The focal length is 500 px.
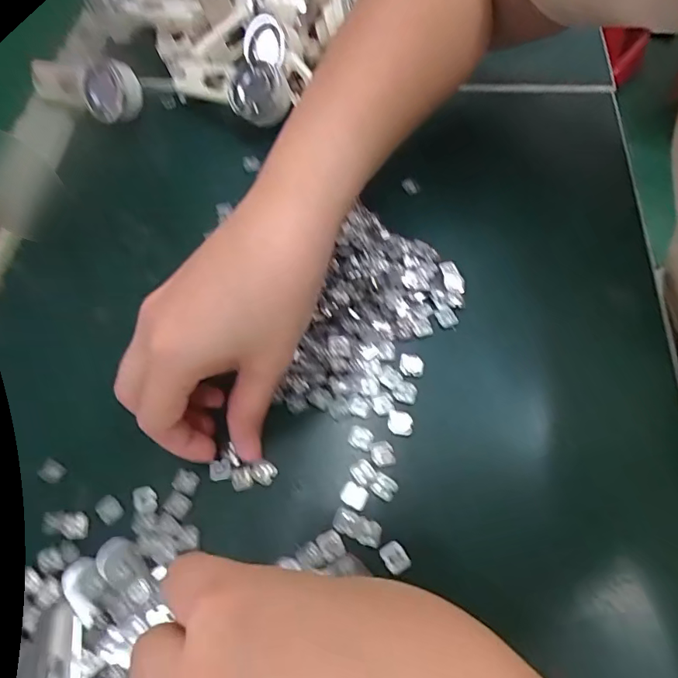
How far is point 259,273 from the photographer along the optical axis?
19.4 centimetres

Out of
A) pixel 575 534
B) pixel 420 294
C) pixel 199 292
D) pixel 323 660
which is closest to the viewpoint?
pixel 323 660

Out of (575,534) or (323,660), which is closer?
(323,660)

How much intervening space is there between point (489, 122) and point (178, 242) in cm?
22.6

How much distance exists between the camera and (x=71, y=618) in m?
0.222

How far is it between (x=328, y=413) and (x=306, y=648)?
15.1cm

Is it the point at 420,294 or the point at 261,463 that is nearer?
the point at 261,463

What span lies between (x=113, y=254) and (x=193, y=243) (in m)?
0.051

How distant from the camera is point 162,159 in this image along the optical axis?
36.9 cm

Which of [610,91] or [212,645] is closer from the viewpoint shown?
[212,645]

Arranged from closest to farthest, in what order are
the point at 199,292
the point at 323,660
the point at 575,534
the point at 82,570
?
the point at 323,660
the point at 199,292
the point at 82,570
the point at 575,534

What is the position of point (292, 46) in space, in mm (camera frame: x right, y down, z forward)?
(-34, -213, 362)

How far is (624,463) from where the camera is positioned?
318 millimetres

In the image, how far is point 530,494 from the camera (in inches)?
13.08

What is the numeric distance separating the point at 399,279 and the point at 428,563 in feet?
0.629

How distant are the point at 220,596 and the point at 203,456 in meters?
0.128

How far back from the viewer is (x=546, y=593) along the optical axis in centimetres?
31.2

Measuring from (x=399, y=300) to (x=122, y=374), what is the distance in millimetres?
151

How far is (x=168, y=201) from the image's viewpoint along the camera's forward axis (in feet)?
1.137

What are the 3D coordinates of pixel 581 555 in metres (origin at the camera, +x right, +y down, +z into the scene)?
(0.153, 0.137, 0.313)

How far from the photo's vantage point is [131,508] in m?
0.244

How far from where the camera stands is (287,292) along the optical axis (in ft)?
0.661

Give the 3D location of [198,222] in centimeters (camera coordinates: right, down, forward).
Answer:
(-9.1, -7.6, 32.1)
